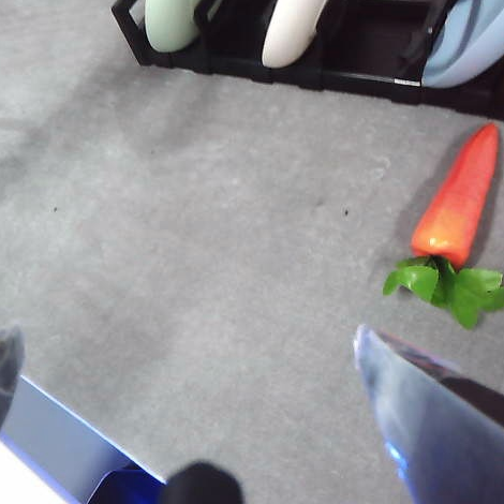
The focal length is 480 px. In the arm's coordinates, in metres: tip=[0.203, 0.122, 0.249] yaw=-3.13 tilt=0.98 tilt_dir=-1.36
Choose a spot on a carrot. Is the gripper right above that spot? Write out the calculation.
Carrot: at (459, 204)
Spot straight below the gripper: (289, 475)
Offset right in the image: about 0.144 m
Offset up in the image: about 0.168 m
Image right, in the arm's axes = (cos(yaw), sin(yaw)) = (cos(-3.13), sin(-3.13)) = (-1.000, -0.012)
Image up, in the arm's axes = (-sin(yaw), cos(yaw)) = (0.012, -1.000)
Move = offset right * image right + offset up * image up = 0.144 * (-1.000, -0.012) + 0.168 * (0.012, -1.000) = (-0.142, -0.170) m
New position = tip + move = (0.203, 0.122) + (-0.142, -0.170) = (0.061, -0.048) m
Length of the move = sqrt((-0.142)^2 + (-0.170)^2) = 0.222 m
Lined up (within 0.02 m)? 0.222 >= 0.02, so no
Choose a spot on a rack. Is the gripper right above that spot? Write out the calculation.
Rack: at (325, 64)
Spot straight below the gripper: (289, 475)
Offset right in the image: about 0.075 m
Offset up in the image: about 0.362 m
Image right, in the arm's axes = (cos(yaw), sin(yaw)) = (cos(-3.13), sin(-3.13)) = (-1.000, -0.012)
Image up, in the arm's axes = (-sin(yaw), cos(yaw)) = (0.012, -1.000)
Move = offset right * image right + offset up * image up = 0.075 * (-1.000, -0.012) + 0.362 * (0.012, -1.000) = (-0.071, -0.363) m
New position = tip + move = (0.203, 0.122) + (-0.071, -0.363) = (0.132, -0.241) m
Length of the move = sqrt((-0.071)^2 + (-0.363)^2) = 0.370 m
Lined up (within 0.02 m)? 0.370 >= 0.02, so no
